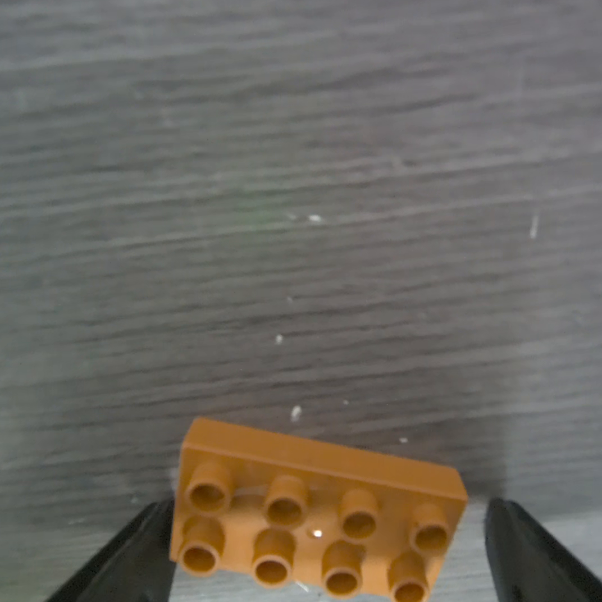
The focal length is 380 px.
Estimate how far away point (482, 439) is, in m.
0.09
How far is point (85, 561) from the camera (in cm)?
9.8
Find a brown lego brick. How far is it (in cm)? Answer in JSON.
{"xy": [338, 518], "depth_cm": 8.0}
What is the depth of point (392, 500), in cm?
8.1
